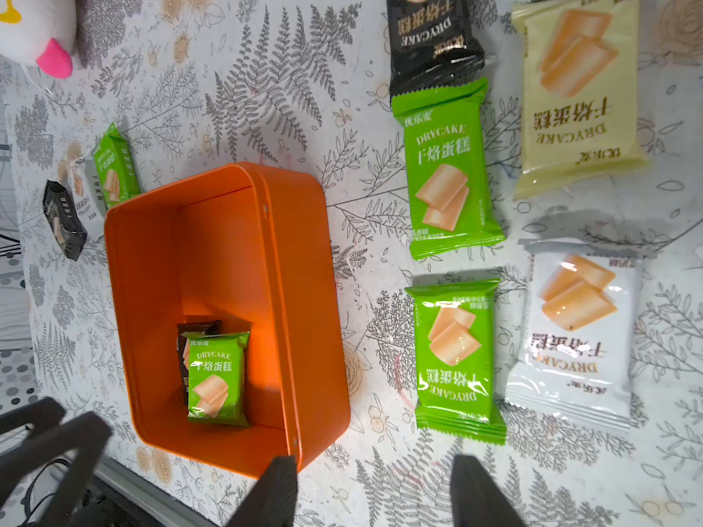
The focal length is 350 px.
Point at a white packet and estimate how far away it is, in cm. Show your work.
Location: (569, 377)
Opposite edges: (567, 415), (584, 245)
Span in the image = sqrt((584 - 567)^2 + (415 - 245)^2) = 171 px
True span ≈ 7.9 cm
Distance from the camera = focal length * true span / span in the image = 350 * 7.9 / 171 = 16.2 cm
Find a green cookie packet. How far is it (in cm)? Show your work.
Location: (453, 309)
Opposite edges: (452, 284), (459, 435)
Span in the image = sqrt((459 - 452)^2 + (435 - 284)^2) = 151 px
True span ≈ 7.9 cm
Distance from the camera = focal length * true span / span in the image = 350 * 7.9 / 151 = 18.3 cm
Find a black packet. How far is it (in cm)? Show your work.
Location: (436, 47)
Opposite edges: (389, 27), (469, 21)
Span in the image = sqrt((469 - 389)^2 + (27 - 21)^2) = 80 px
True span ≈ 4.3 cm
Distance from the camera = focal length * true span / span in the image = 350 * 4.3 / 80 = 18.8 cm
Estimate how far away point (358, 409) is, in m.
0.25
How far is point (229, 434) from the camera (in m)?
0.28
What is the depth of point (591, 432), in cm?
17.7
